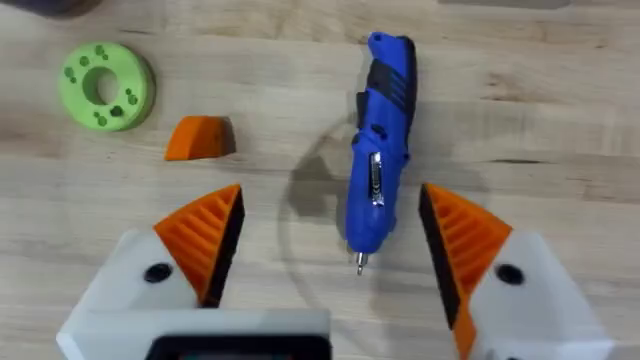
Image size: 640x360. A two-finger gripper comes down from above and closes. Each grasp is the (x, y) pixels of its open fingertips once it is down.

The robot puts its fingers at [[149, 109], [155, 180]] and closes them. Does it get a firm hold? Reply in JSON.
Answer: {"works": false, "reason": "misses"}

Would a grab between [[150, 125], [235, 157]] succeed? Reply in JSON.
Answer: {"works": true}

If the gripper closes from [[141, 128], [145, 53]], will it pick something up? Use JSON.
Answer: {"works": false, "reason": "slips"}

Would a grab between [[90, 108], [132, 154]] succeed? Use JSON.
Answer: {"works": false, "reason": "finger_hits_object"}

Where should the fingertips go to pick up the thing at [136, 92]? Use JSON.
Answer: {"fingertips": [[107, 137], [112, 94]]}

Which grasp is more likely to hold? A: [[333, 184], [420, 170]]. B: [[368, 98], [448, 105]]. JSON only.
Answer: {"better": "A", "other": "finger_hits_object"}

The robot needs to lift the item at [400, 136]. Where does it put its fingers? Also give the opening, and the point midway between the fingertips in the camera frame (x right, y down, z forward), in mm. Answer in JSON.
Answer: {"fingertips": [[340, 142], [420, 149]], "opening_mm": 77, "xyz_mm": [53, -28, 354]}

